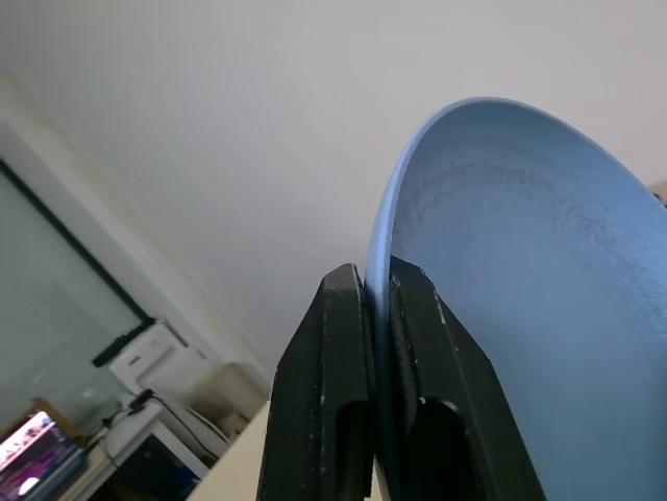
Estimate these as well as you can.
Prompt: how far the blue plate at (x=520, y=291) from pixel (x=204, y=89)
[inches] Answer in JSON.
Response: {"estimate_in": 34.8}

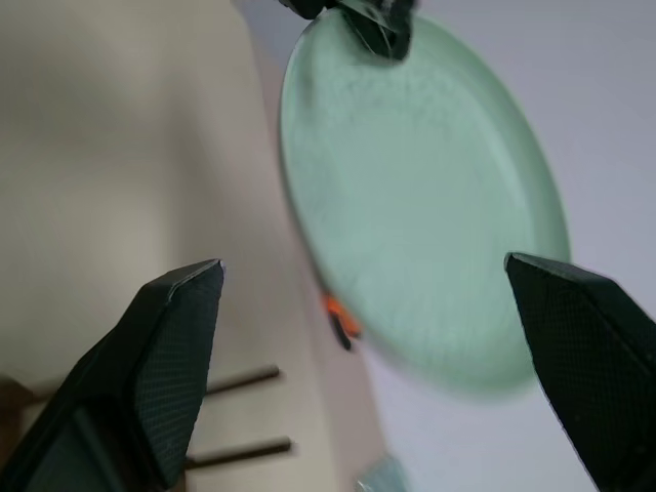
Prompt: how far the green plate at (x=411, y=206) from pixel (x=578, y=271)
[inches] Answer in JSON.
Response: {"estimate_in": 5.0}

